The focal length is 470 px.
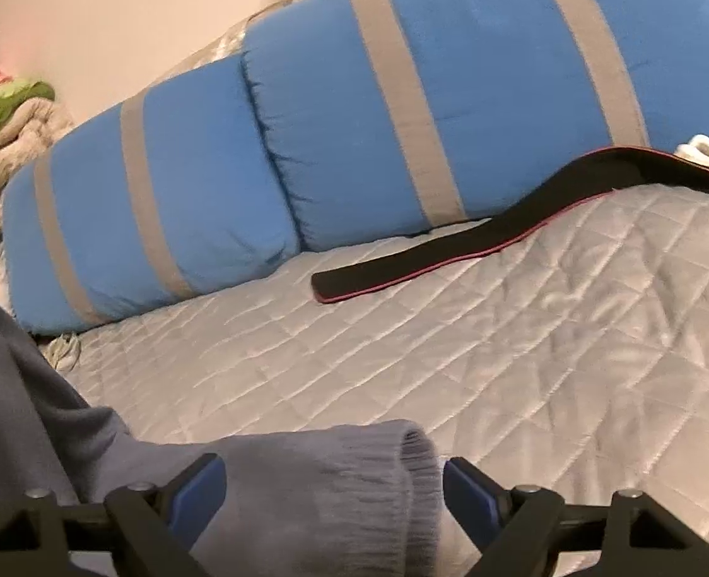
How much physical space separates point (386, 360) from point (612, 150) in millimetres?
310

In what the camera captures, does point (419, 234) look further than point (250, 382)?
Yes

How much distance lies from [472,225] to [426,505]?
361 millimetres

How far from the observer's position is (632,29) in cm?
37.2

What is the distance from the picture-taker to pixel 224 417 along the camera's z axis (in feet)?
1.280

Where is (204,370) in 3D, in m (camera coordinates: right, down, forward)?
(-0.152, 0.081, 0.452)

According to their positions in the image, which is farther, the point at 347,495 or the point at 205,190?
the point at 205,190

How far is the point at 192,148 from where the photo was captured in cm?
59.7

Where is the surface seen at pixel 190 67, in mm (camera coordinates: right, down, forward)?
(-267, -377, 689)

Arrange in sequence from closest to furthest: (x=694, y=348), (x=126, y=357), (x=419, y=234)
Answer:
(x=694, y=348) < (x=419, y=234) < (x=126, y=357)

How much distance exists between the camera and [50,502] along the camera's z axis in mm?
72

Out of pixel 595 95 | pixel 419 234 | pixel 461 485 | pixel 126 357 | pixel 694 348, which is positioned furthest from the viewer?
pixel 126 357

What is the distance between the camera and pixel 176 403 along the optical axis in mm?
426

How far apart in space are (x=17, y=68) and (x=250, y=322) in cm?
115.4

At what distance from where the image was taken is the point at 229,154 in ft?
1.941

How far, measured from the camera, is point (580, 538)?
7.9 cm

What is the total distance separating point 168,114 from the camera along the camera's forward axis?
0.601 m

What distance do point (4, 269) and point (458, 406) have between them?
2.827 feet

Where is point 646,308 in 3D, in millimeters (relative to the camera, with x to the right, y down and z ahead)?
(209, 8, 288)

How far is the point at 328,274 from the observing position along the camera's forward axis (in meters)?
0.523

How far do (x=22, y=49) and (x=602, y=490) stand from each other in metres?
1.472

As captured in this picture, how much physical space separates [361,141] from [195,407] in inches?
13.22

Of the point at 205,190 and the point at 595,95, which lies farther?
the point at 205,190
